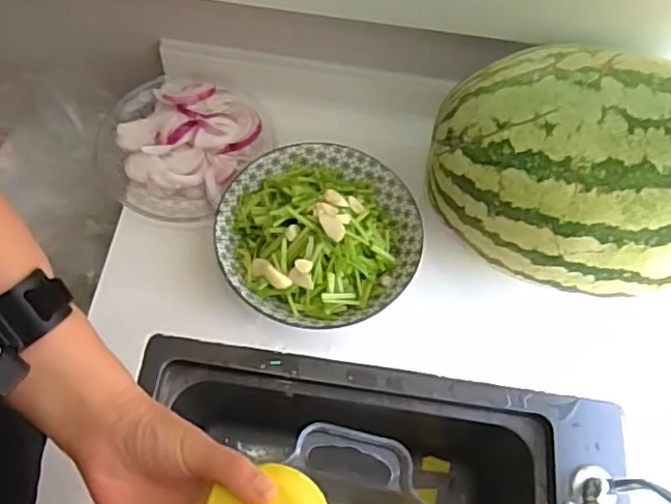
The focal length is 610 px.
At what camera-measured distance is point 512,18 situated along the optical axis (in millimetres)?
548

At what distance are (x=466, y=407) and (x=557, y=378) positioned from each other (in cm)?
12.9

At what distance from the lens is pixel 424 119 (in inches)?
28.22

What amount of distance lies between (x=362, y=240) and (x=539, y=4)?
260 mm

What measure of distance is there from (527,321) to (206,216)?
366 mm

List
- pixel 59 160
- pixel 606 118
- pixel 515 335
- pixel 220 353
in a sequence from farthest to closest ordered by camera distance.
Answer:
1. pixel 59 160
2. pixel 515 335
3. pixel 220 353
4. pixel 606 118

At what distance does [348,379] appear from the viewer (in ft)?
1.967

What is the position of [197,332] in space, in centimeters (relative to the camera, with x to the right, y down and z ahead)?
(-13.5, 7.9, 60.2)

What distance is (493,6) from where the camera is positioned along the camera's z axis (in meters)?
0.540

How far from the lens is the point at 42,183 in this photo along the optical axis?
0.778 m

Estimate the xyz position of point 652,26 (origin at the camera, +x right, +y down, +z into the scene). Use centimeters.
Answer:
(28.2, -20.1, 54.7)

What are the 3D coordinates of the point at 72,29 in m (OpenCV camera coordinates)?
(-0.309, -0.262, 0.707)

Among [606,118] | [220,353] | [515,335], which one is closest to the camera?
[606,118]

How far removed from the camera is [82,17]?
69.0 cm

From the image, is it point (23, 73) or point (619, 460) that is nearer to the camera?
point (619, 460)

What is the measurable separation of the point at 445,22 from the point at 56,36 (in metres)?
0.465

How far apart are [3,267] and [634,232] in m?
0.449

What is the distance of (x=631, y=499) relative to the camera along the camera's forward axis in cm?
56.9

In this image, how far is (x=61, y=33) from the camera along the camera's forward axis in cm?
71.4

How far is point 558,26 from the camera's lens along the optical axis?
55.7 centimetres

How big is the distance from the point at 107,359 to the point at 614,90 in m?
0.421

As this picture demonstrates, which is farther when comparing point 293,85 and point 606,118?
point 293,85

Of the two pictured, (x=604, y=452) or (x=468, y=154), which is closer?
(x=468, y=154)
